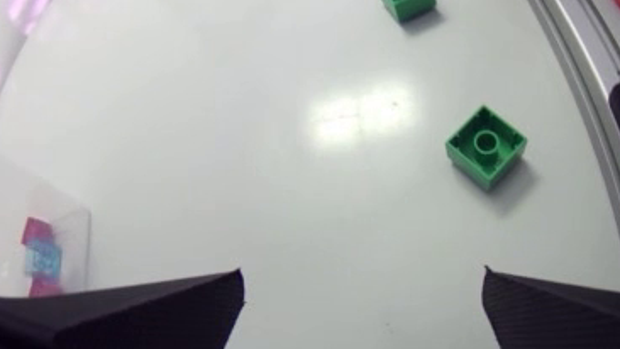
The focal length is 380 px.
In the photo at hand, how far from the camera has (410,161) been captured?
21.7 centimetres

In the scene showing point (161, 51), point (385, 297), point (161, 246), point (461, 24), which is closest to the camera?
point (385, 297)

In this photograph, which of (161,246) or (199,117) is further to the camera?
(199,117)

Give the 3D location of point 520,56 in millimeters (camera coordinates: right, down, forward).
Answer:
(134, -78, 213)

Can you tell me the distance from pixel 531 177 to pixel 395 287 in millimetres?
97

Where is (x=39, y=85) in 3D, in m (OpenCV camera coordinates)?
(-0.439, -0.141, 0.493)

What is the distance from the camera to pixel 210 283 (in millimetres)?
95

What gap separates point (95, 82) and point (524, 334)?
0.470m

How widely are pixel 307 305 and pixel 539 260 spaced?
13.1 centimetres

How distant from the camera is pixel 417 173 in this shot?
0.699ft

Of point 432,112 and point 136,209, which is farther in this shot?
point 136,209

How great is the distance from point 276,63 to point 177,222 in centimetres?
14.0

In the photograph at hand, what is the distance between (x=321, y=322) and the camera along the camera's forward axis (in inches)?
8.03

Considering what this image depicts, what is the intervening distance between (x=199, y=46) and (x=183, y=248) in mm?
186

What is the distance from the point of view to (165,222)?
275 millimetres

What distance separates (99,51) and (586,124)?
0.517 m

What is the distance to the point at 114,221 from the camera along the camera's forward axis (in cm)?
30.0

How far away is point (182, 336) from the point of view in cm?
7.9

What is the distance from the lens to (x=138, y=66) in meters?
0.367

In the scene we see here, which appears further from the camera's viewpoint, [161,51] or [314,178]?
[161,51]

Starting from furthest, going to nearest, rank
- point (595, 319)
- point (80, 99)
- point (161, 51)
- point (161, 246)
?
point (80, 99)
point (161, 51)
point (161, 246)
point (595, 319)

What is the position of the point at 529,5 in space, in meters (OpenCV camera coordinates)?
(0.153, -0.123, 0.223)

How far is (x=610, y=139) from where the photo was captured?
15.0cm
